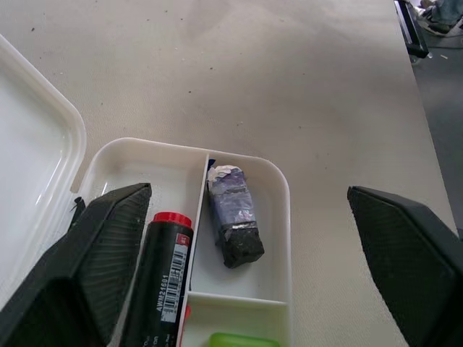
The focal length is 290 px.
The physical length of the purple wrapper comes to roughly 2in.
Of the purple wrapper and the red marker, the one with the larger depth is the purple wrapper.
